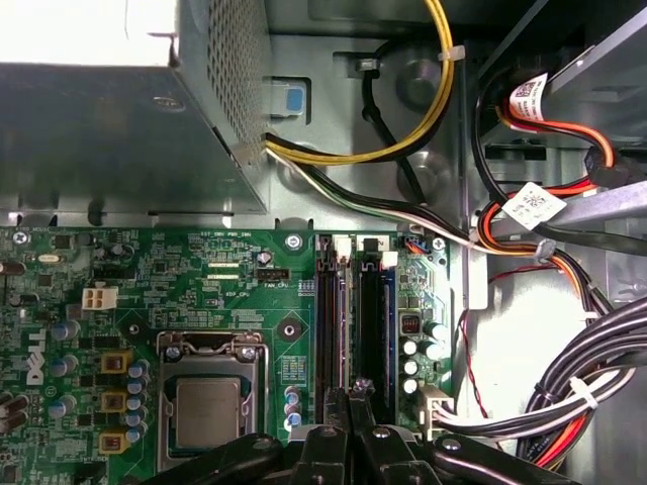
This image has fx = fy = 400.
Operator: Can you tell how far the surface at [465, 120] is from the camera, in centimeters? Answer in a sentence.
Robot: The distance from the camera to the surface at [465, 120] is 21.4 cm.
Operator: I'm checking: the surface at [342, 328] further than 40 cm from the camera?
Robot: no
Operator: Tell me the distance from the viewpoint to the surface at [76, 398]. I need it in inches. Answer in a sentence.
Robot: The distance from the camera to the surface at [76, 398] is 7.5 in.
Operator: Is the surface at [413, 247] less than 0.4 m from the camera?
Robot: yes
